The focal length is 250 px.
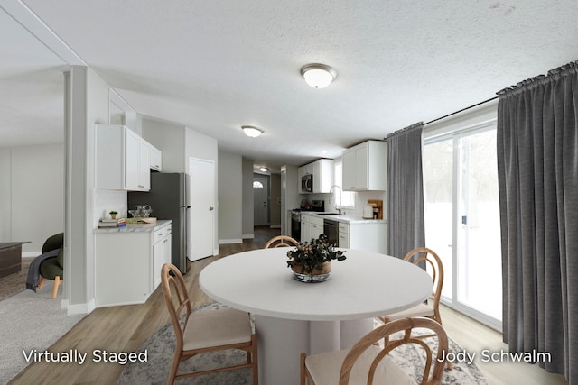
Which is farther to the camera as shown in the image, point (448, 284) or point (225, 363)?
point (448, 284)

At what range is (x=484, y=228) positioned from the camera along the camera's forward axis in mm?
2711

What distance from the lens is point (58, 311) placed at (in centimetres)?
263

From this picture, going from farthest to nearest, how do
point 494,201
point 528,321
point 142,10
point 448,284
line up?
point 448,284 → point 494,201 → point 528,321 → point 142,10

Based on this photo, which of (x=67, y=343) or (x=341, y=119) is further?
(x=341, y=119)

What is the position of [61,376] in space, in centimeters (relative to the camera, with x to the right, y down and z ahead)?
(-156, 127, 174)

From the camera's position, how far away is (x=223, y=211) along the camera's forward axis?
268 inches

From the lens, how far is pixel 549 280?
72.6 inches

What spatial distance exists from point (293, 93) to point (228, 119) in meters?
1.55

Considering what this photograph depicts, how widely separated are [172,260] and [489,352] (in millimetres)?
3930

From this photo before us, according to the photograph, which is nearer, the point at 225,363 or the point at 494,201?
the point at 225,363

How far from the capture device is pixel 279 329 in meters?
1.45

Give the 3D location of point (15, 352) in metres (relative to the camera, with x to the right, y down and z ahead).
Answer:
(-2.13, 1.25, 1.97)

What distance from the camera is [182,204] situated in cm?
404

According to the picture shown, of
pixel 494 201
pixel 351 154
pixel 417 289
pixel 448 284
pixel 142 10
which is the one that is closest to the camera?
pixel 417 289

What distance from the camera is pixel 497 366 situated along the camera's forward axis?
1.92m

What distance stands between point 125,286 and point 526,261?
3.85 m

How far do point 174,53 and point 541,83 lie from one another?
2.91 metres

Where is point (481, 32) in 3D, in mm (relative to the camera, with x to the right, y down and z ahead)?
(1145, -954, 1497)

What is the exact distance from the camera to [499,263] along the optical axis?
254 centimetres

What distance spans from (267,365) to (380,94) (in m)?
2.45

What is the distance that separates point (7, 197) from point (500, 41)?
740 cm

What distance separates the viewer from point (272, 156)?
6.66m
